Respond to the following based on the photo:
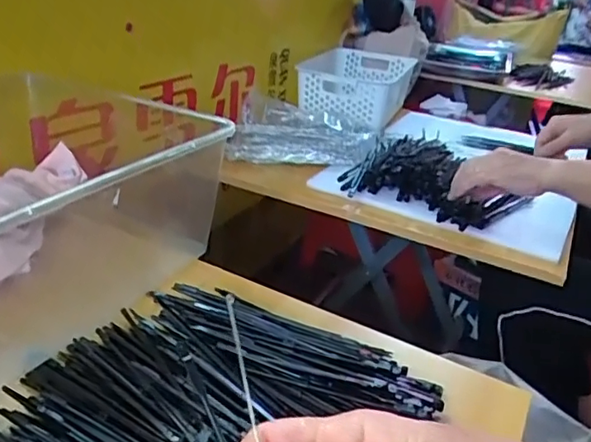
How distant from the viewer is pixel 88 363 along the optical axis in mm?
404

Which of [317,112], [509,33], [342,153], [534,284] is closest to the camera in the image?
[534,284]

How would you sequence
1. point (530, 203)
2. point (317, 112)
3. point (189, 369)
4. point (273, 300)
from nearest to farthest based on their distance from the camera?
point (189, 369) → point (273, 300) → point (530, 203) → point (317, 112)

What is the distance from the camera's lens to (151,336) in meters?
0.421

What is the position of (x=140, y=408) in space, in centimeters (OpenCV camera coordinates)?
(-9.9, 12.0, 35.2)

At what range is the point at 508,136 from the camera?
1.067 metres

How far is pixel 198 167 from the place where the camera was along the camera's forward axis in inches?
21.54

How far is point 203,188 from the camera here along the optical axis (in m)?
0.559

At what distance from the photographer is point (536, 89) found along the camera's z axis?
4.299 feet

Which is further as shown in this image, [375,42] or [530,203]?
[375,42]

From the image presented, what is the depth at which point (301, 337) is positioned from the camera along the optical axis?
43.3cm

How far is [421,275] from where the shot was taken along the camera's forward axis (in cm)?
122.0

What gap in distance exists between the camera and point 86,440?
1.104ft

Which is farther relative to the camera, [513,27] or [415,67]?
[513,27]

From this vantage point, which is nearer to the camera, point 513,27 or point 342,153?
point 342,153

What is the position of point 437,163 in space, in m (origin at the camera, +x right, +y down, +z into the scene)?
(0.220, -0.089, 0.847)

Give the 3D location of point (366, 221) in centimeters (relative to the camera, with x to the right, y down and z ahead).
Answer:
(10.3, 0.1, 78.8)

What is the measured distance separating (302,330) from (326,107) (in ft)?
2.386

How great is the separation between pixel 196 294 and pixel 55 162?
257mm

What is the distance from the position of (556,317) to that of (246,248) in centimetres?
69.2

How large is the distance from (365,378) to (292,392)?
52 millimetres

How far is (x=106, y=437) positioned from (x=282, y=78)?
36.61 inches

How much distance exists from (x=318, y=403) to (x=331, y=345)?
0.198 feet
